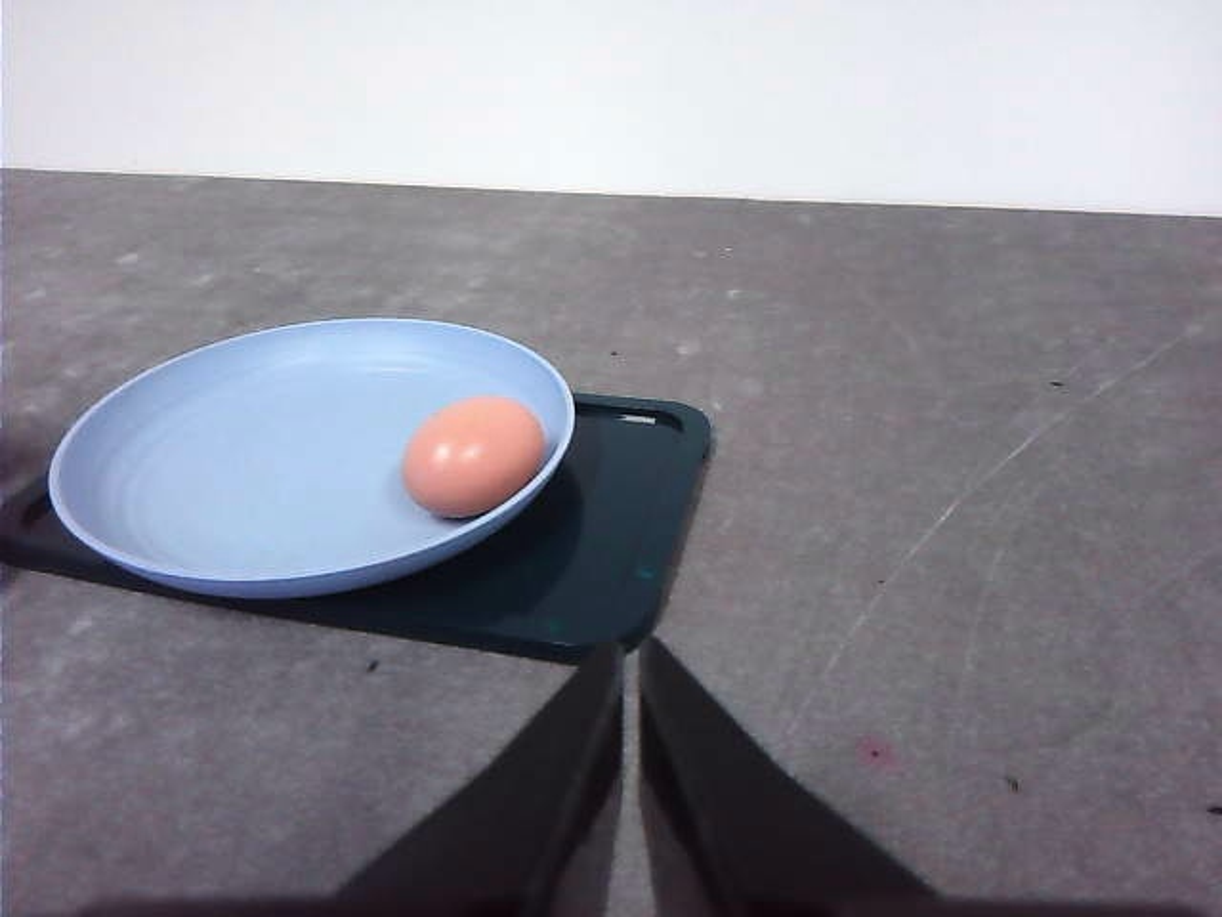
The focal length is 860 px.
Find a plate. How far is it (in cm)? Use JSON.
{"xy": [231, 469], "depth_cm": 36.1}
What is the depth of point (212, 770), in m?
0.248
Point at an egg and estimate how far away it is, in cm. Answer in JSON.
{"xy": [474, 457], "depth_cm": 31.2}
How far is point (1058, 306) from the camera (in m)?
0.512
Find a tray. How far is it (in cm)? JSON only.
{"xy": [594, 554], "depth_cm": 32.0}
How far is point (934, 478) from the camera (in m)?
0.367
